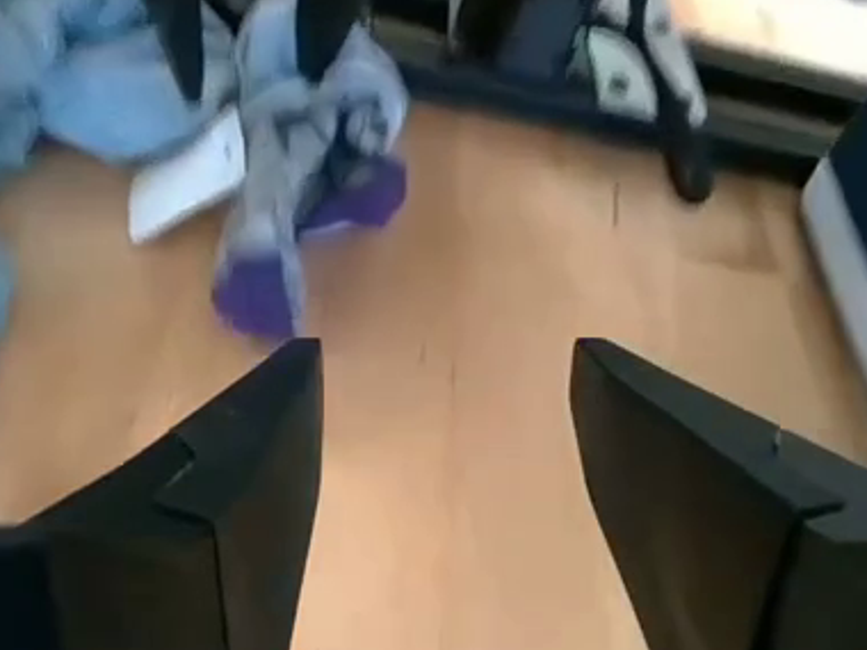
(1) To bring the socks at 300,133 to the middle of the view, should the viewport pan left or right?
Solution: left
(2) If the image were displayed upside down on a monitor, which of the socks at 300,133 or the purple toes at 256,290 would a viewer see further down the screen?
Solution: the socks
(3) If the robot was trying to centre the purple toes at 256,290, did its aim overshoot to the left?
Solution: no
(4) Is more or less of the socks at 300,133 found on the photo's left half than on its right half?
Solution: more
